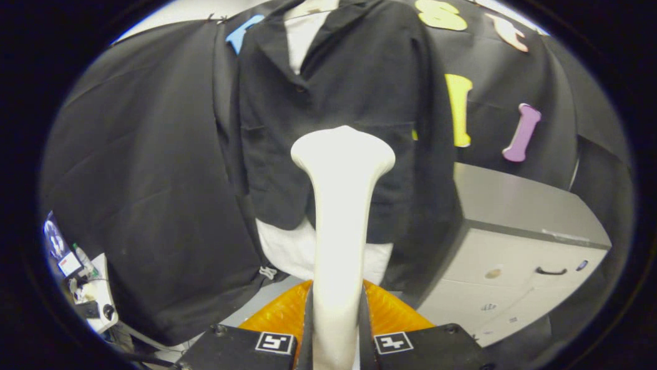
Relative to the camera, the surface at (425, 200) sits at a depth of 33 centimeters.
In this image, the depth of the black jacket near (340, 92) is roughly 29 centimeters.
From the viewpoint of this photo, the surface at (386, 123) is 28 centimeters away.
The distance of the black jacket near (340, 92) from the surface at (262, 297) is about 150 centimeters.
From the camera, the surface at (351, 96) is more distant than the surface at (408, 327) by 22 centimeters.
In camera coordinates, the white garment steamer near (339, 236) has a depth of 12 centimeters.
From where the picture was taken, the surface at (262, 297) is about 118 centimeters away.
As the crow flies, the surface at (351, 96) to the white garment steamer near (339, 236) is 26 centimeters.
